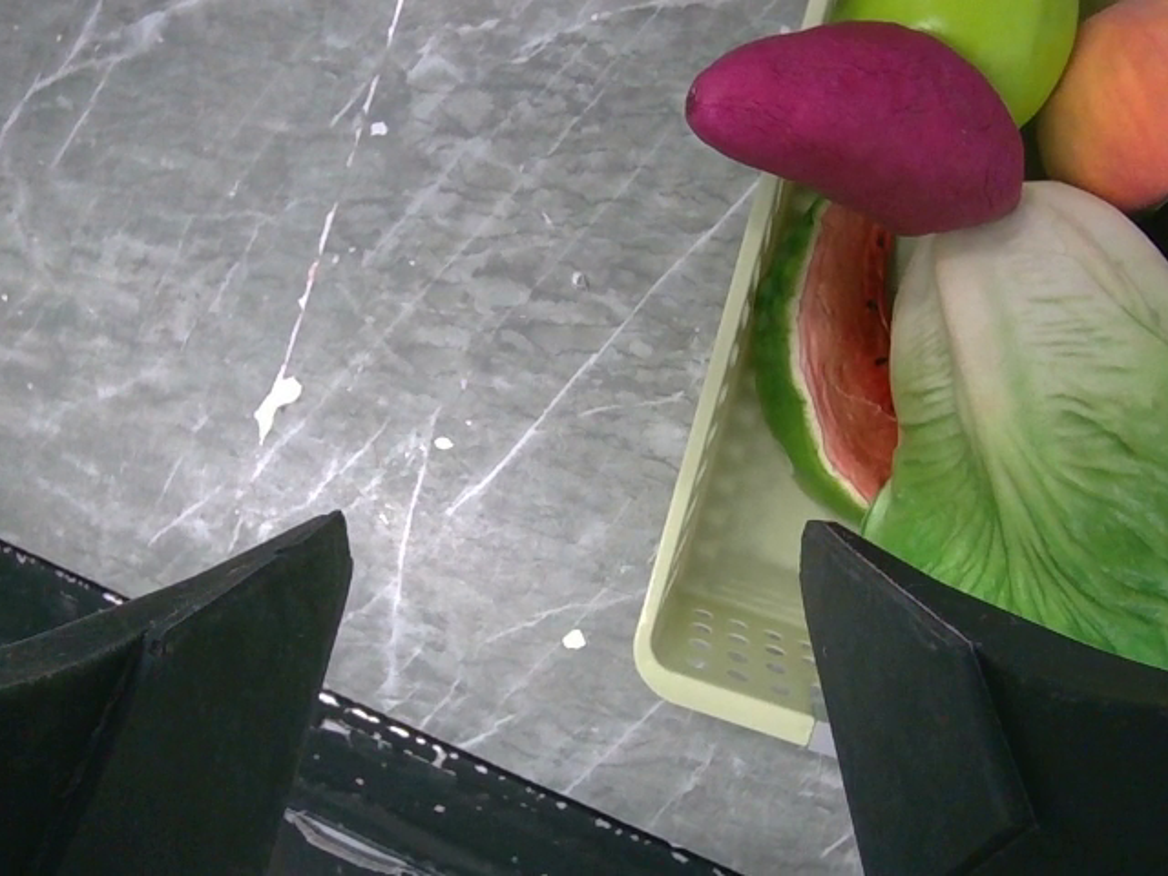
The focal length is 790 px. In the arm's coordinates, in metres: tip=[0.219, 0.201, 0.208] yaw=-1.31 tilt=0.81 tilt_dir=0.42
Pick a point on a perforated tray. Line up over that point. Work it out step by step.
Perforated tray: at (723, 652)
Going straight down, the gripper lands at: (673, 442)
Error right in the image ≈ 0.023 m
Error up in the image ≈ -0.072 m
Image right, in the arm's axes = (cos(yaw), sin(yaw)) = (cos(-1.31), sin(-1.31)) = (0.258, -0.966)
Image up, in the arm's axes = (-sin(yaw), cos(yaw)) = (0.966, 0.258)
Move = error right · image right + error up · image up = 0.023 · (0.258, -0.966) + (-0.072) · (0.966, 0.258) = (-0.064, -0.041) m
New position = tip + move = (0.219, 0.201) + (-0.064, -0.041) = (0.155, 0.160) m
Length of the move = √((-0.064)² + (-0.041)²) = 0.076 m
Lined up before moving (within 0.02 m)? 0.076 ≥ 0.02, so no
